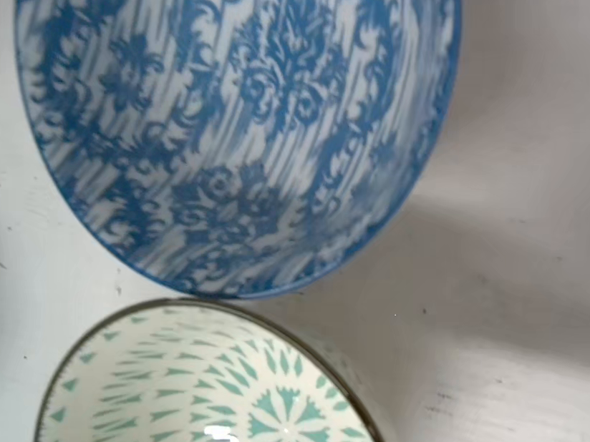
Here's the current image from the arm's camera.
Prompt: How far back from the lens is pixel 550,28 (millimetres)?
Response: 140 millimetres

Prompt: the depth at pixel 185,198 (millimetres)?
Response: 160 millimetres

Prompt: Estimate the distance that separates pixel 500,364 and pixel 563,281. (in millimetres)
Response: 33 millimetres

Prompt: Estimate how far from the lens pixel 228,293 is. (in millimetres)
Response: 125 millimetres

Prompt: quick q: pixel 228,209 under 70 millimetres from the cam? Return a boolean.
Response: false

Prompt: the depth at pixel 563,281 (millimetres)?
Response: 141 millimetres

Prompt: Find the distance between pixel 576,64 and the camera. (in millimetres)
Response: 137 millimetres

Prompt: Give an estimate of the distance between pixel 185,198 and pixel 576,64. (in millimetres)
Response: 125 millimetres

